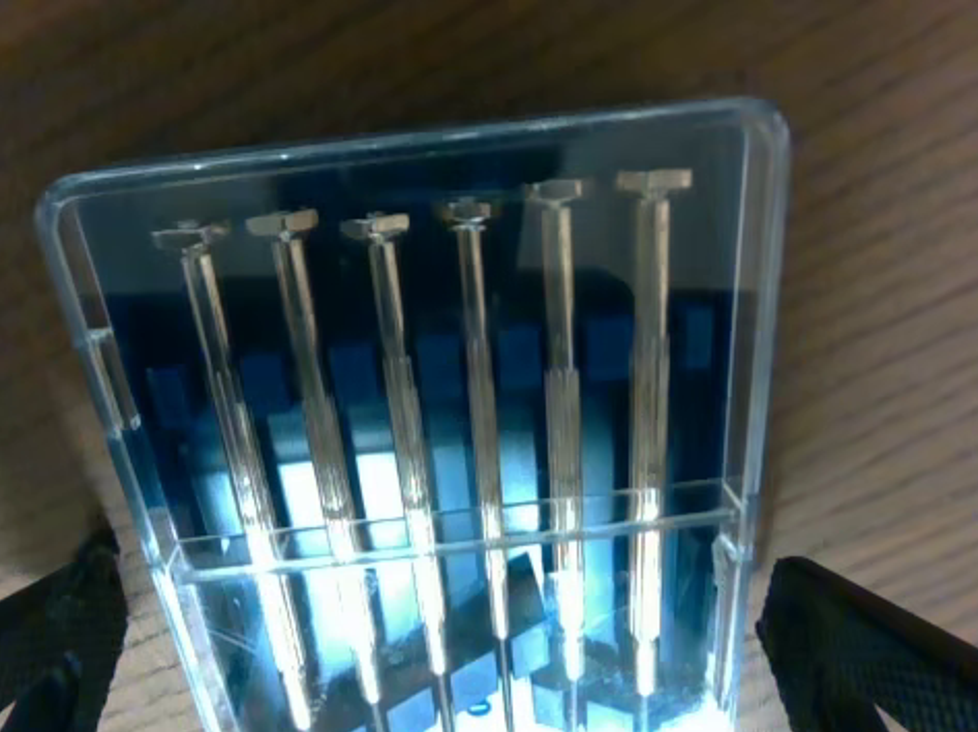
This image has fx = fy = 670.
Viewed through the wrist-mounted camera, the container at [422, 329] is displaced vertically from the gripper's boresight by 4.2 cm up.
The image puts the container at a depth of 8.1 cm.
